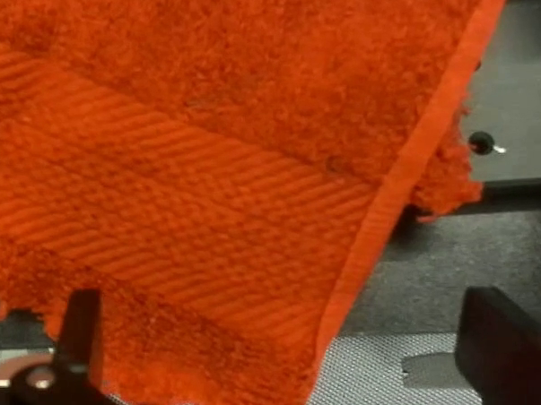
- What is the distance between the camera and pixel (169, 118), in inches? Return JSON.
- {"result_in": 7.5}
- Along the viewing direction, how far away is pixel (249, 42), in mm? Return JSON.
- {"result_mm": 195}
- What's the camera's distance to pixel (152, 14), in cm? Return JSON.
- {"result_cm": 19.2}
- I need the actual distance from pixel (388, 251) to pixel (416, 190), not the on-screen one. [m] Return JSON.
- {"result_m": 0.023}
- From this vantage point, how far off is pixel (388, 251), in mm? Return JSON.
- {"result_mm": 207}
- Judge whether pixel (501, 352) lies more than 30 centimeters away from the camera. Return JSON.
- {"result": false}
